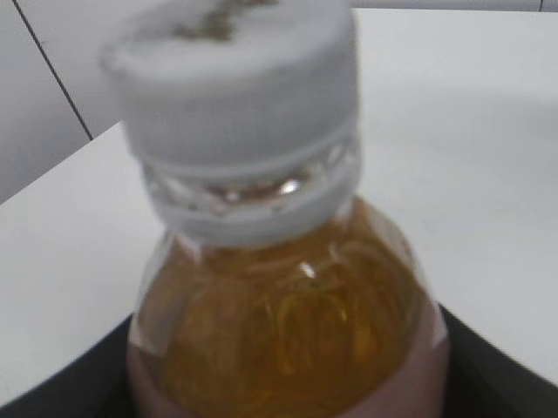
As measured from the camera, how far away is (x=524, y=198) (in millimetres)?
288

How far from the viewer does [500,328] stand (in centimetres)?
22.8

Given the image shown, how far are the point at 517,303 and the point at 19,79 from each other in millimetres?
472

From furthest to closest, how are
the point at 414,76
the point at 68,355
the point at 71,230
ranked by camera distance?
1. the point at 414,76
2. the point at 71,230
3. the point at 68,355

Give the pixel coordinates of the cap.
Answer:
(240, 97)

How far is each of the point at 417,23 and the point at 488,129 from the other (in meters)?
0.21

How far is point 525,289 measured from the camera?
0.24m

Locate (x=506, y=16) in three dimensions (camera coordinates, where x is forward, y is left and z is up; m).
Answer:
(0.472, -0.248, 0.195)

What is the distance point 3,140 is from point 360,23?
0.42m

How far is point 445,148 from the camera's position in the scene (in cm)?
33.8

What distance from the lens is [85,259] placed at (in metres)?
0.32

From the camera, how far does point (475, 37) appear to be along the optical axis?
45.3cm

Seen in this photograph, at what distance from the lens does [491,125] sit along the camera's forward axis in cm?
34.8

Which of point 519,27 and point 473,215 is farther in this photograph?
point 519,27

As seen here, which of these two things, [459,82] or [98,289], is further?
[459,82]

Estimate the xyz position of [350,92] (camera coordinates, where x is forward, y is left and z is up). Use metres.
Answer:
(0.404, -0.068, 0.096)

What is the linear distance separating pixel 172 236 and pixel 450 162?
0.22 metres

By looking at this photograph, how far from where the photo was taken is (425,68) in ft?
1.40
